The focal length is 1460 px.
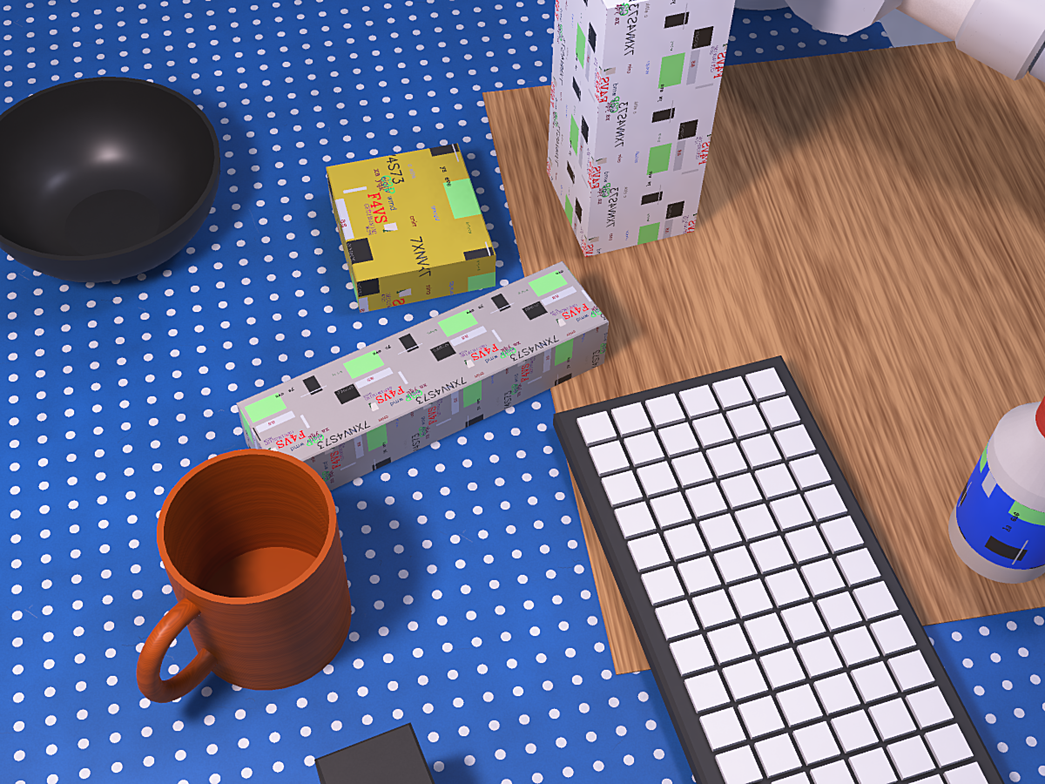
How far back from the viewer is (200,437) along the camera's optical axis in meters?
0.766

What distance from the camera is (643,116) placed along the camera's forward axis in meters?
0.759

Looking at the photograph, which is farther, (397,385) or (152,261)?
(152,261)

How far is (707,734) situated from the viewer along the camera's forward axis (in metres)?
0.660

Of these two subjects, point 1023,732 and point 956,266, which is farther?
point 956,266

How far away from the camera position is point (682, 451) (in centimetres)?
74.6

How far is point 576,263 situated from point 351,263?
13.0cm

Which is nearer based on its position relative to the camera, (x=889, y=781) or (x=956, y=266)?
(x=889, y=781)

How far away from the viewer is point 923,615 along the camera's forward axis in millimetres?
715

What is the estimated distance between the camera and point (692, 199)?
32.61 inches

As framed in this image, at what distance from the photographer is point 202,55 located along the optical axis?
0.931m

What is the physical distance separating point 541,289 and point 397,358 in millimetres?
88

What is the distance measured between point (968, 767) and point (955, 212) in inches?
13.90

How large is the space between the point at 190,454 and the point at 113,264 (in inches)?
4.32

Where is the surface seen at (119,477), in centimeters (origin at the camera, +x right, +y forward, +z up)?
(-20.7, 75.1, -4.4)

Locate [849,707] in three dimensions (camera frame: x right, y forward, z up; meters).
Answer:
(0.150, 0.670, -0.145)

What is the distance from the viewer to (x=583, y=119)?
0.775m
